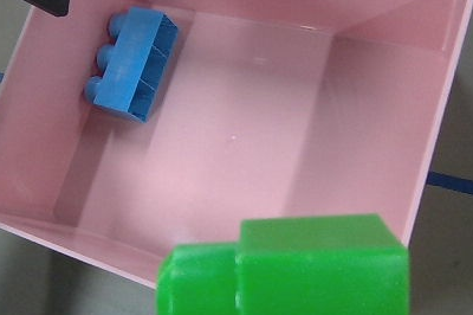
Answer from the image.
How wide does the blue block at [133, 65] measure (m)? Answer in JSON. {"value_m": 0.061}
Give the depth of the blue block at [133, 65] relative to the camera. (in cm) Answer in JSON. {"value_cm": 47.6}
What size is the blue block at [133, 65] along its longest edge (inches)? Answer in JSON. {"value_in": 3.8}
